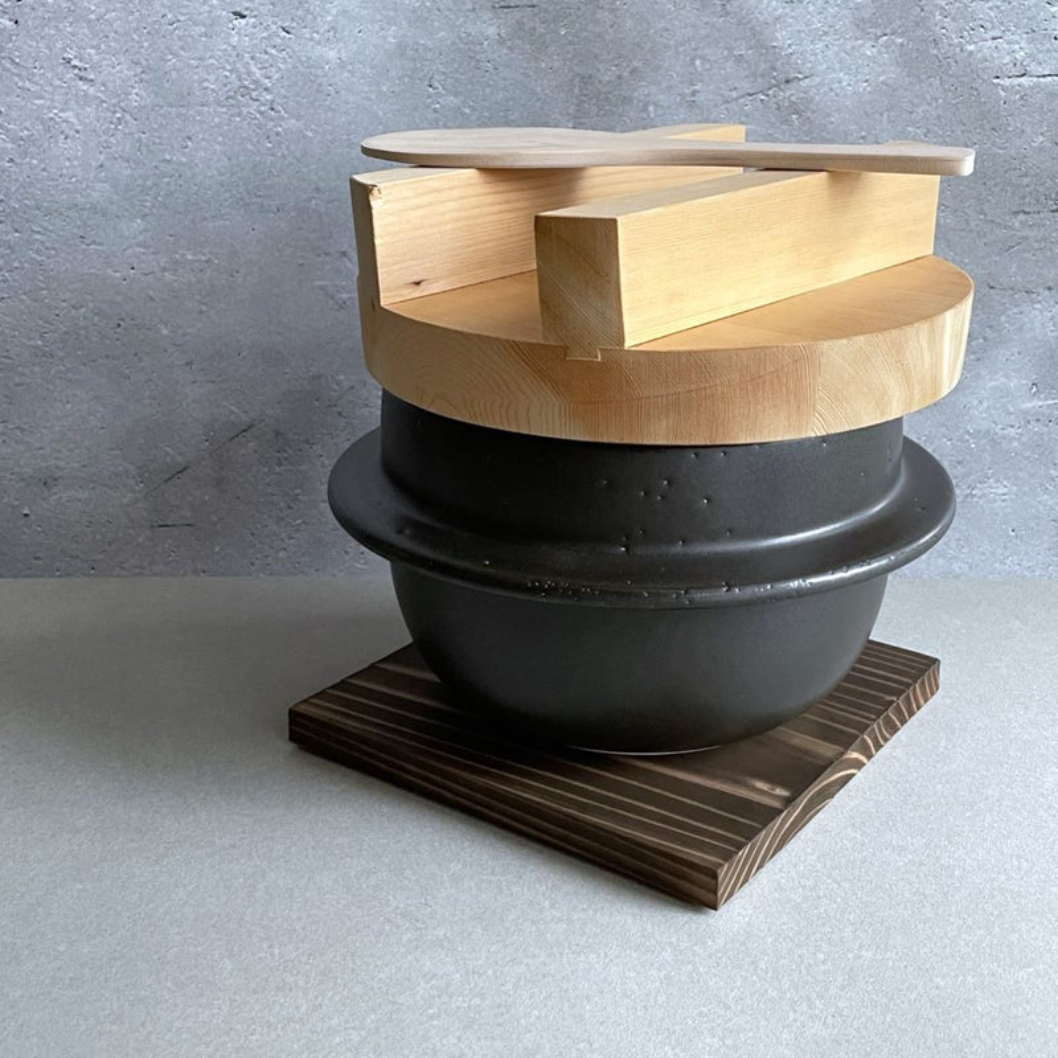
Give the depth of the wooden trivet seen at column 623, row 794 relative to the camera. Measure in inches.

26.5

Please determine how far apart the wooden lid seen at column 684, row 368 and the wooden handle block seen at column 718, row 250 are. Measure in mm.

47

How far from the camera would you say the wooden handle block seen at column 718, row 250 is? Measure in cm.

63.0

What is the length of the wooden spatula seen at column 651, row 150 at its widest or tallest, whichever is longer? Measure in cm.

20.2

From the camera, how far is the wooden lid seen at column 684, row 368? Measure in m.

0.605

